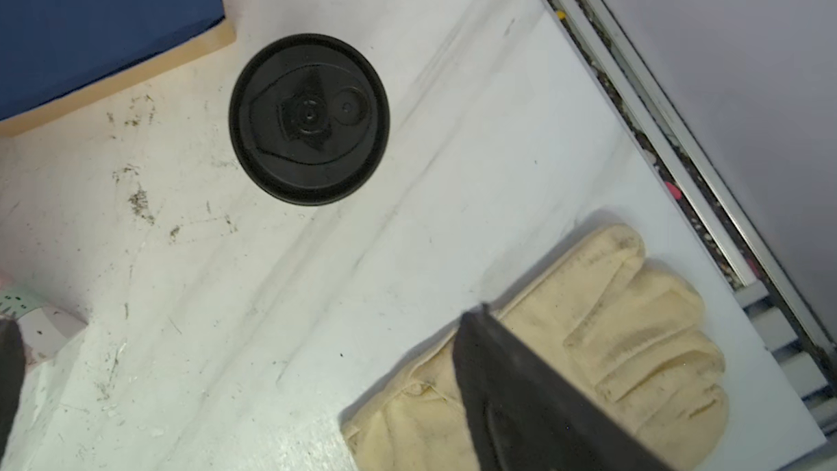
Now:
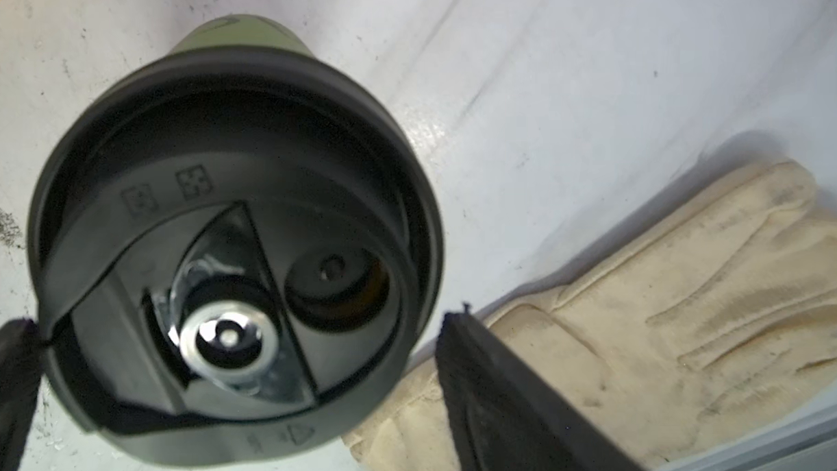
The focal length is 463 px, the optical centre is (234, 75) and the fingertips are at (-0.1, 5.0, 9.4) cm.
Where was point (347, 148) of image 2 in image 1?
[361, 71]
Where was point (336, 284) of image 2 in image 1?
[348, 113]
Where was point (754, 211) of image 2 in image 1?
[608, 252]
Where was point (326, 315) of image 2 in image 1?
[344, 122]
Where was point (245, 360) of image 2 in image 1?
[316, 124]
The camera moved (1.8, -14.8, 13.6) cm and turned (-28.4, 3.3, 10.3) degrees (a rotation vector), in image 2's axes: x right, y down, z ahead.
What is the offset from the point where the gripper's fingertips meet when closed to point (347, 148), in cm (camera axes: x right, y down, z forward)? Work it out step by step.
Match in image 1: (361, 71)
Lens distortion: small
Corrected for the turn = (361, 71) rotated by (28.4, -3.3, -10.3) degrees = (324, -203)
Parallax in y = -203 - 148 = -351 px
Pixels from centre = -203 - 75 = -278 px
Depth = (focal length · move down - pixels from centre · move ahead) / parallax = (463 · (-14.8) - (-278) · 13.6) / (-351) = (-6852.4 - (-3780.8)) / (-351) = -3071.6 / (-351) = 8.8 cm
Right of the camera = (x - centre x) · depth / focal length = (347 - 234) · 8.8 / 463 = 2.1 cm
Down from the camera = (y - centre y) · depth / focal length = (148 - 75) · 8.8 / 463 = 1.4 cm
Offset = (right, down, depth) - fingertips = (2.1, 1.4, 8.8) - (-0.1, 5.0, 9.4) = (2.2, -3.6, -0.6) cm
Between the fingers? no
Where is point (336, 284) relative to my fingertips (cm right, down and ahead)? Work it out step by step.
Match in image 1: (348, 113)
Lens distortion: small
Corrected for the turn = (348, 113) rotated by (28.4, -3.3, -10.3) degrees = (313, -148)
Parallax in y = -148 - 284 = -432 px
Pixels from centre = -148 - 75 = -223 px
Depth = (focal length · move down - pixels from centre · move ahead) / parallax = (463 · (-14.8) - (-223) · 13.6) / (-432) = (-6852.4 - (-3032.8)) / (-432) = -3819.6 / (-432) = 8.8 cm
Right of the camera ≈ 2.0 cm
Down from the camera ≈ 3.7 cm
Offset = (right, down, depth) - fingertips = (2.0, 3.7, 8.8) - (-0.1, 5.0, 9.4) = (2.1, -1.3, -0.6) cm
Between the fingers? maybe
